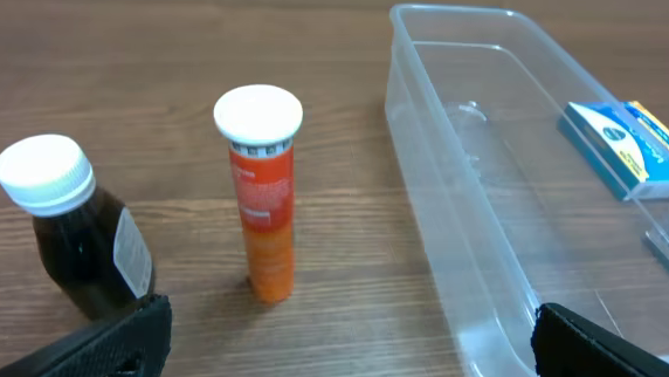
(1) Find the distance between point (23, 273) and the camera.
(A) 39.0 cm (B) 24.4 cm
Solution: (B)
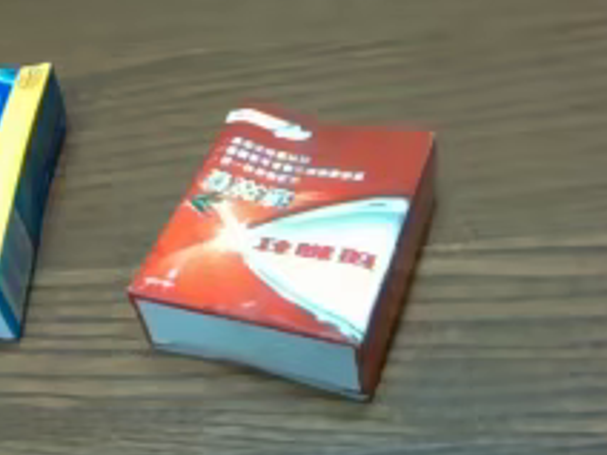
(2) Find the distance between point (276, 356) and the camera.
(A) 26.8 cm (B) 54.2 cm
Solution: (A)
